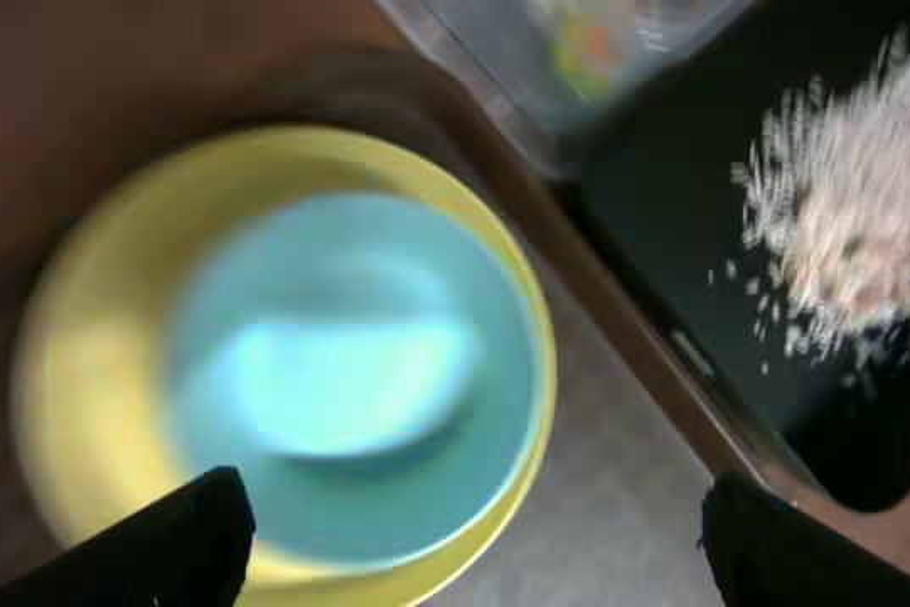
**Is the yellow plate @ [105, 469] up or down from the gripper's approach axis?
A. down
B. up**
A. down

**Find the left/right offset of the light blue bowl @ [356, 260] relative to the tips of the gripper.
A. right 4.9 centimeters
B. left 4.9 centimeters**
B. left 4.9 centimeters

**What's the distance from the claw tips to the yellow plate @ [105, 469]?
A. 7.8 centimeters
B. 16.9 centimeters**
B. 16.9 centimeters

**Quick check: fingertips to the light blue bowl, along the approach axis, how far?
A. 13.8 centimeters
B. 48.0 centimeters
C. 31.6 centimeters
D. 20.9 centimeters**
A. 13.8 centimeters

